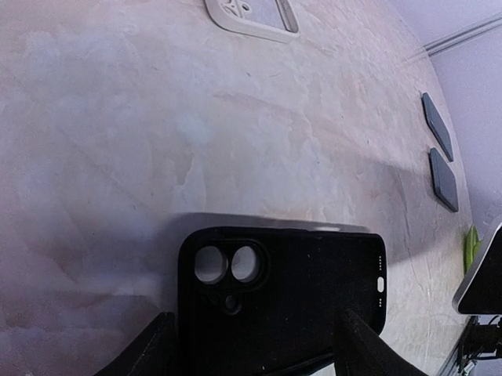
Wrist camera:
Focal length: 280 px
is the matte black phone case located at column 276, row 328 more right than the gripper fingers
Yes

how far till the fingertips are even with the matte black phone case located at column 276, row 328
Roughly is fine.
About 2 cm

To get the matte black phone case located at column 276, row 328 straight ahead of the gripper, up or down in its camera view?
Down

